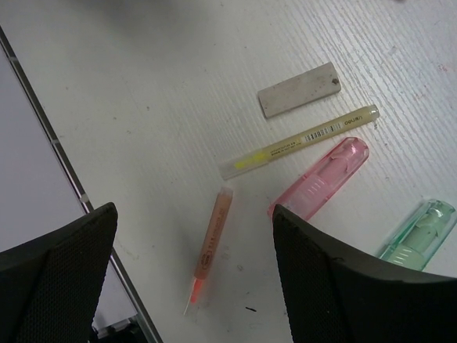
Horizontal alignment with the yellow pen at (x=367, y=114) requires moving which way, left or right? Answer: right
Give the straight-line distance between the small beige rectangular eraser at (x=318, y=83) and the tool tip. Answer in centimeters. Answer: 13.0 centimeters
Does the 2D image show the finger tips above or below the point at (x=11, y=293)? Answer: above
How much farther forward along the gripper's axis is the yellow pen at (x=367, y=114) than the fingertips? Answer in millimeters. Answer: 80 millimeters
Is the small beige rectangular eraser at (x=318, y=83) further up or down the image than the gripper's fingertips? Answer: up
